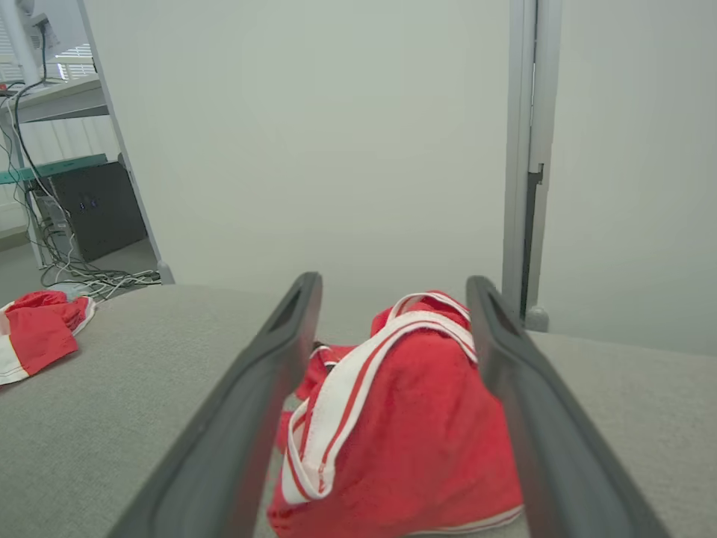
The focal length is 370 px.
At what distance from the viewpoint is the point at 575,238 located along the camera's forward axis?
0.56 m

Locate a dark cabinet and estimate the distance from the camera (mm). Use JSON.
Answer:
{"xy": [98, 209], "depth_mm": 1963}

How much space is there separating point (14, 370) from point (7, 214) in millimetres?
2859

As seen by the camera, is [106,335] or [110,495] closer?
[110,495]

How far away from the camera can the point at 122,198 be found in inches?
82.20

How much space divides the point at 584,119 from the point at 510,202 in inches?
6.28

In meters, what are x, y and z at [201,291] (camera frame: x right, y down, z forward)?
(-0.247, 0.035, 0.606)

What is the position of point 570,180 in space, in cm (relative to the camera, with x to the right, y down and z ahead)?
(32.6, -13.7, 52.8)

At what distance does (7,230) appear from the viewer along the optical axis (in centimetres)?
250.3

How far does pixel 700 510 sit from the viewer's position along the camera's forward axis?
183 millimetres

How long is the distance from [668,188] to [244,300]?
0.63 metres

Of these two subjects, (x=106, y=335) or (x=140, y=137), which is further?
(x=140, y=137)

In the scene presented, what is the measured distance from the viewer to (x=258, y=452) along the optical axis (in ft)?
0.22

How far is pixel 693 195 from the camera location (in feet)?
1.49

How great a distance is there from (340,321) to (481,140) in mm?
371

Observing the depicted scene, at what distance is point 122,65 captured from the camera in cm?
89.7

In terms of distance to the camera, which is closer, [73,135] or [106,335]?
[106,335]

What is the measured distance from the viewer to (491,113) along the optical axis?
54.8 centimetres
